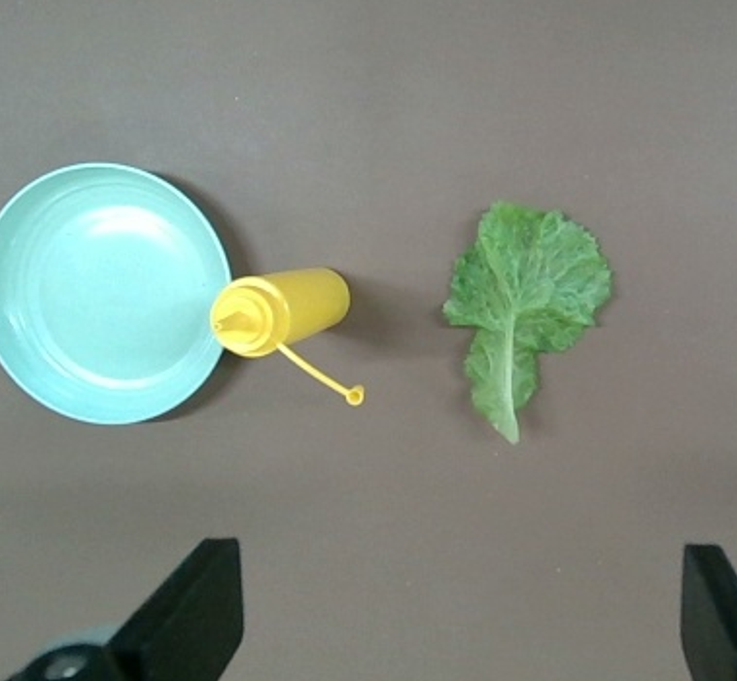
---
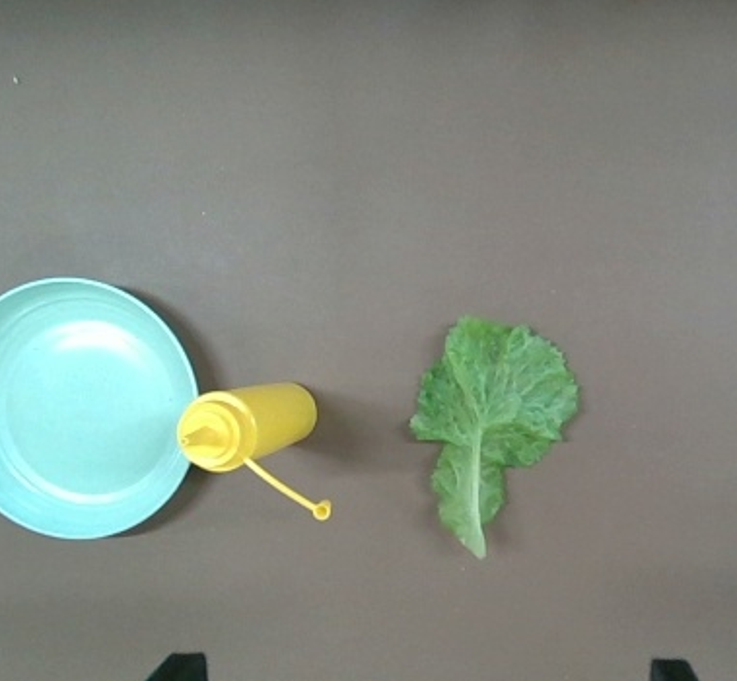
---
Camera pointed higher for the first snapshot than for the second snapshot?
No.
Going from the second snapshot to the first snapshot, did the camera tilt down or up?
Down.
